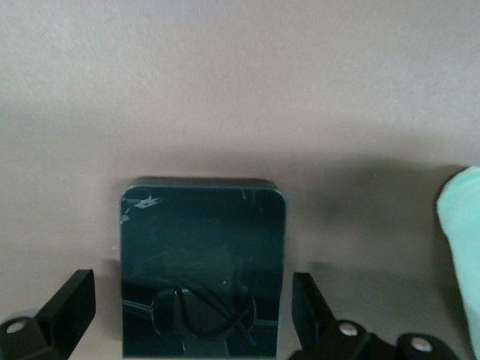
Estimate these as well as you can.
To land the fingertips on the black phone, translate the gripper 0.4 cm to the right, 1.5 cm up and 1.8 cm back.
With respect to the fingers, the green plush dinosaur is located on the right.
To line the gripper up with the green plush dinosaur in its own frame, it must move 2.4 cm up.
